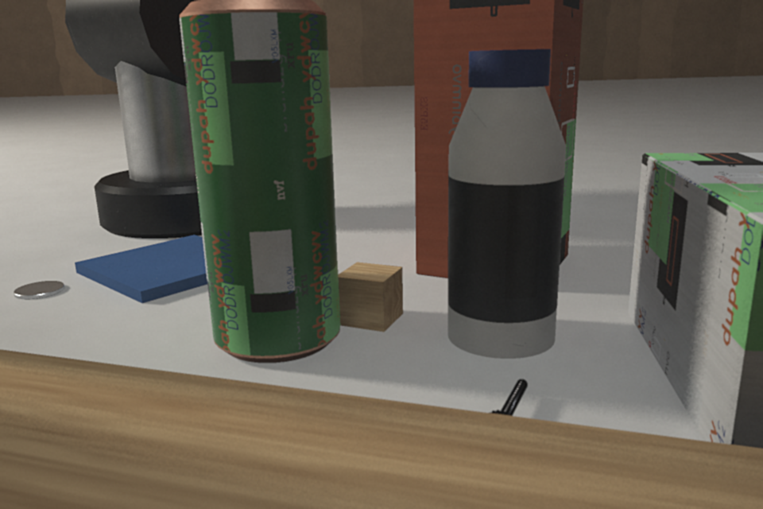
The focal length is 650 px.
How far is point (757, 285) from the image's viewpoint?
0.533 ft

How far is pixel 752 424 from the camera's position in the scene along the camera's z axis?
0.173 m

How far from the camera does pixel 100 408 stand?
0.190 metres

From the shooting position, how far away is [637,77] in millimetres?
3244

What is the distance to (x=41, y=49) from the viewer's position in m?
2.891

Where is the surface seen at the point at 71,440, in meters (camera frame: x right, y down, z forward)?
(-0.083, 0.050, 0.174)

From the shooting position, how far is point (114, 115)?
1617 mm

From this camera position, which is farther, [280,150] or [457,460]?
[280,150]

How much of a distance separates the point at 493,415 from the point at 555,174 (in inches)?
3.95

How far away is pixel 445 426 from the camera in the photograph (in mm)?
176

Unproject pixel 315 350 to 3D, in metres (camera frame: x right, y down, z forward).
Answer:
(-0.026, 0.038, 0.258)

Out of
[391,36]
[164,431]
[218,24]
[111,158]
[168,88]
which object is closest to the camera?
[164,431]

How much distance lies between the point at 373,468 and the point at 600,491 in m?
0.053

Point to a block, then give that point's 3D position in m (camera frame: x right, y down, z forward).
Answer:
[370, 296], at (-0.005, 0.018, 0.279)

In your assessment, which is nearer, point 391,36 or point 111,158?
point 111,158

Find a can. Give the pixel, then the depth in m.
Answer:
(264,173), 0.230 m

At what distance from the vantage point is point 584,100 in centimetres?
175.0

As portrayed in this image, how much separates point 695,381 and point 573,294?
11.9cm

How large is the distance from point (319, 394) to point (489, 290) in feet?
0.277
